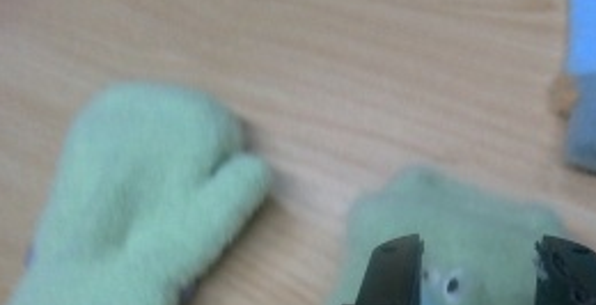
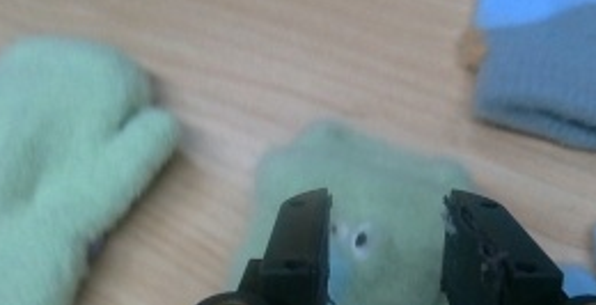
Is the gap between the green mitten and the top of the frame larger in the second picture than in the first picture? no
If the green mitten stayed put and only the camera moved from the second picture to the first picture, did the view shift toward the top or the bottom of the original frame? the top
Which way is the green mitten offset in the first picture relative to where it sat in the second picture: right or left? right
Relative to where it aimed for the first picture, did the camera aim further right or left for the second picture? right
